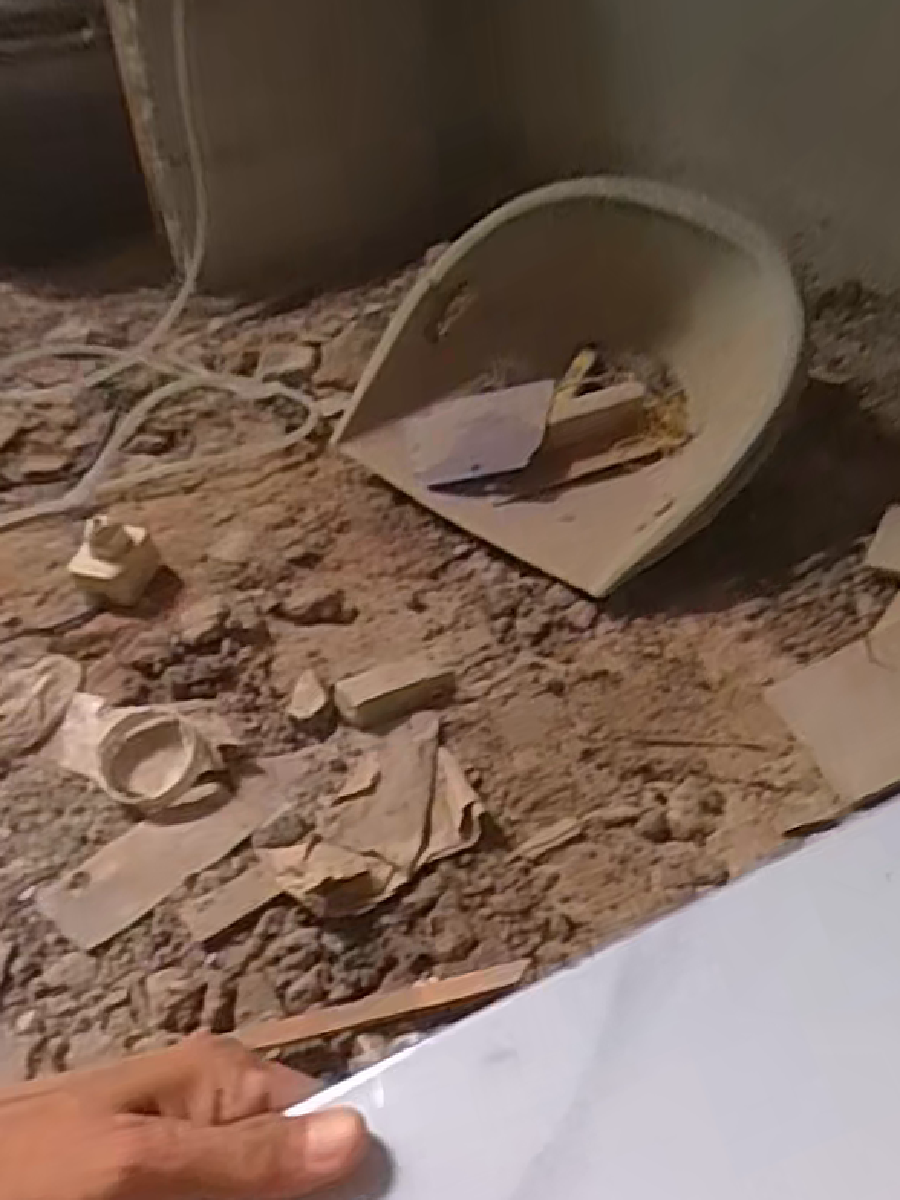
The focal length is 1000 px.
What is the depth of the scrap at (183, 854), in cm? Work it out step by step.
Endpoints: (58, 930), (305, 750)
Real size ≈ 21.8 cm
Size in pixels = √((305 − 58)² + (930 − 750)²) = 306 px
Depth = focal length × real size / size in pixels = 1000 × 21.8 / 306 = 71.2 cm
